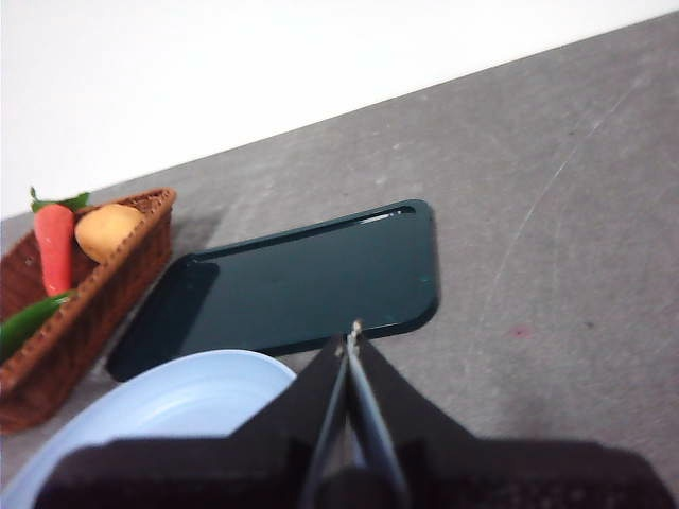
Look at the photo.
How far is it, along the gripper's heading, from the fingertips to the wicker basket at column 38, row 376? ~18.0 centimeters
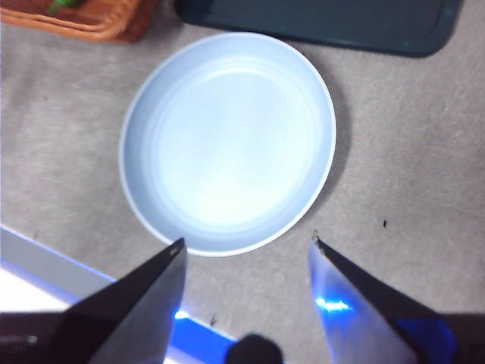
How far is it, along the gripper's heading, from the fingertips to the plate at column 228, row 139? ~20.8 centimeters
